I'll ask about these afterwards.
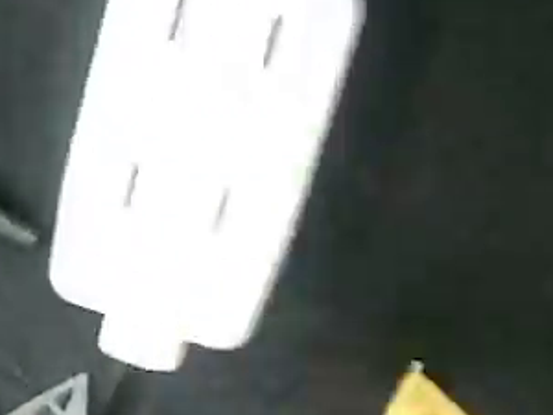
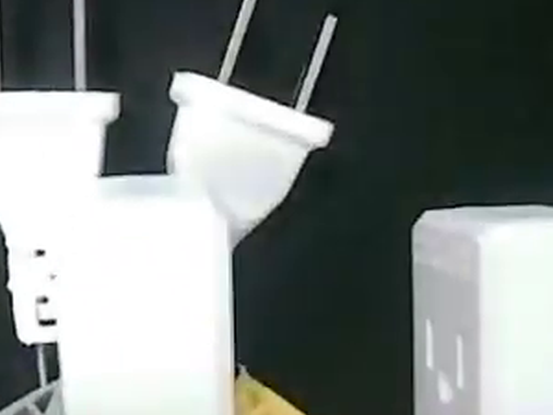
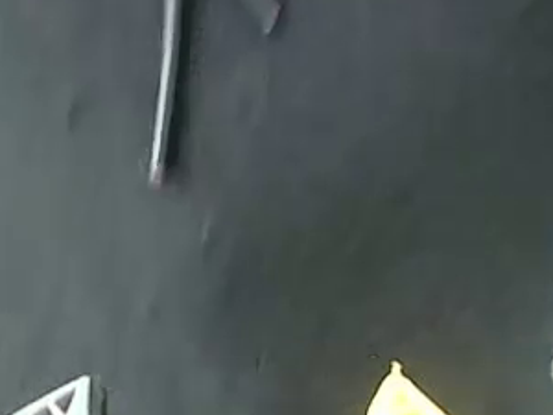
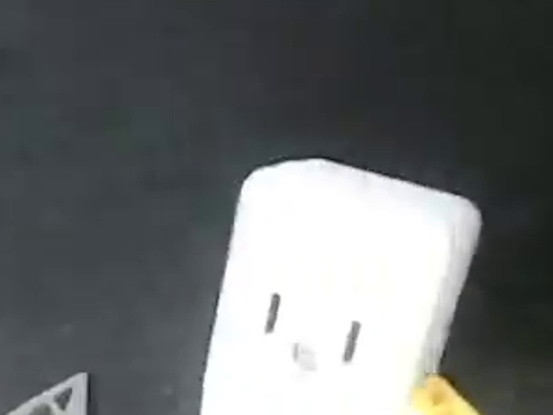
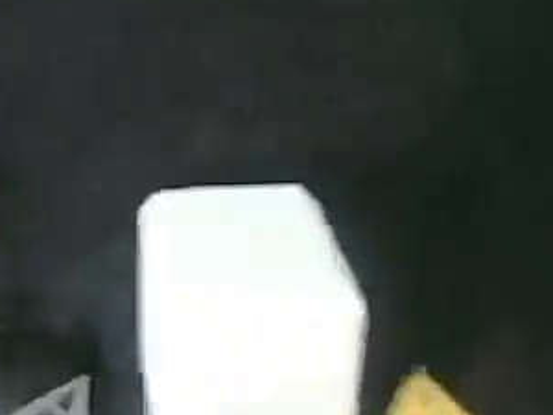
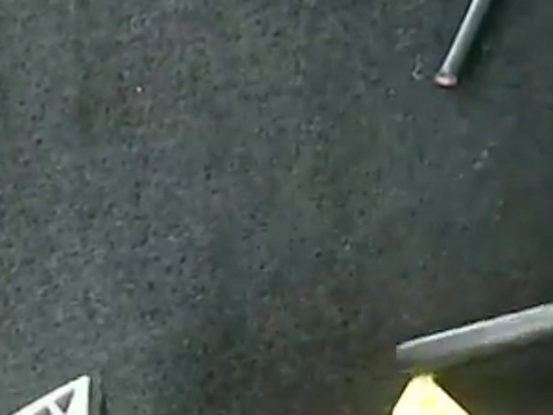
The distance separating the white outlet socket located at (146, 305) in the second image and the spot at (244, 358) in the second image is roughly 4.2 cm.
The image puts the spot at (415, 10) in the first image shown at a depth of 12.4 cm.
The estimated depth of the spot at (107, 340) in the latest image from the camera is 13.8 cm.
